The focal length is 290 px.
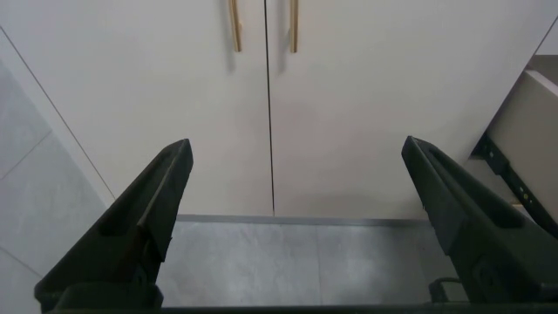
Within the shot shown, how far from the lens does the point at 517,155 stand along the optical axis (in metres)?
0.51

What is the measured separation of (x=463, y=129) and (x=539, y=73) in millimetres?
127

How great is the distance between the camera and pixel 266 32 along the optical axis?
0.41 metres

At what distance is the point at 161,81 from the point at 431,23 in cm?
41.2

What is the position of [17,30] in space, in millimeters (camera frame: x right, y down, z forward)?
(-387, -191, 429)

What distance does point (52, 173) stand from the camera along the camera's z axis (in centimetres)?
56.3

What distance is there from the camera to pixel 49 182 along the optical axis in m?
0.56

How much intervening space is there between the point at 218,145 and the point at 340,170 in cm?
25.2

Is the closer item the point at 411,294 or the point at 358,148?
the point at 358,148

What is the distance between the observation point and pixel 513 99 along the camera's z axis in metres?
0.49

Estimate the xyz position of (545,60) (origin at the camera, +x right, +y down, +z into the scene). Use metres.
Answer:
(0.403, -0.147, 0.427)

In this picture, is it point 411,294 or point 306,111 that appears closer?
point 306,111

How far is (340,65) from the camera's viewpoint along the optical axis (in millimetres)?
435

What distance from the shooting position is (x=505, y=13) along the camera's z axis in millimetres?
374

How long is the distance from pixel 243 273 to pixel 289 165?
334mm

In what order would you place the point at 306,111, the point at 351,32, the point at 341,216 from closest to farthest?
the point at 351,32 → the point at 306,111 → the point at 341,216

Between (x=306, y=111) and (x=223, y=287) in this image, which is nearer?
(x=306, y=111)

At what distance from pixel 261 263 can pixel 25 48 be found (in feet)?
2.11

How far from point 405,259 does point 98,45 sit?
2.690ft

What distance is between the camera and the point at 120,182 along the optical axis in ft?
2.16

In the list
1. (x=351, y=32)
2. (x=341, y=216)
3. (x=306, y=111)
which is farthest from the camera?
(x=341, y=216)

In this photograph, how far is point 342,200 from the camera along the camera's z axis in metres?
0.66

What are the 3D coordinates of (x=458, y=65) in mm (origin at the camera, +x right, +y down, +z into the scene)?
(271, -139, 426)
